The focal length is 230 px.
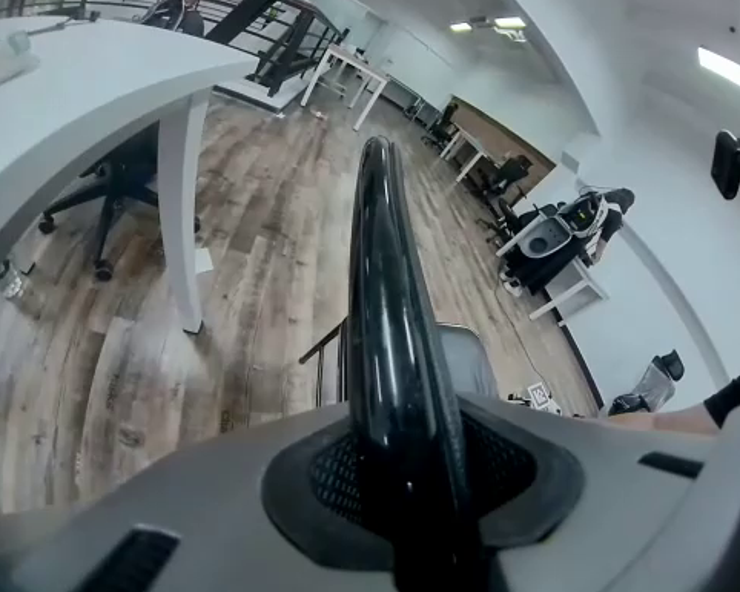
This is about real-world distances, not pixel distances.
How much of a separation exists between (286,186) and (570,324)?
331.4 centimetres

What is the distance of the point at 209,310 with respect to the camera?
0.761 metres

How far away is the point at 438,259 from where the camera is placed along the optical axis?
1732mm

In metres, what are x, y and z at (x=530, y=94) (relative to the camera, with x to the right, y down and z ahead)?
(2.980, -4.014, 2.865)

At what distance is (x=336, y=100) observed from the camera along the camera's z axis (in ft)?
9.983

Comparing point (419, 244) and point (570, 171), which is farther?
point (570, 171)

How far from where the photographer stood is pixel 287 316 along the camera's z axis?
909 mm

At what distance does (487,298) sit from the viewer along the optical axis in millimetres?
1780

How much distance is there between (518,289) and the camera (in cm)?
207.4

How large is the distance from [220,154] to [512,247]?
2.881 m

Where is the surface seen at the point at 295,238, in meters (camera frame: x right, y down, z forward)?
(-0.380, -0.285, 1.145)

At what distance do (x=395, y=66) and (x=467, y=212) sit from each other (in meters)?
5.169

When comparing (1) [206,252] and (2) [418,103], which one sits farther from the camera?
(2) [418,103]

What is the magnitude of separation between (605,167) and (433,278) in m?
3.074

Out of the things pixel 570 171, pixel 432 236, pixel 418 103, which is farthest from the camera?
pixel 418 103

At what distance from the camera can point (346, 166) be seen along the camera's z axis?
1856 mm

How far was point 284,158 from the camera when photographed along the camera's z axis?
146.9 centimetres
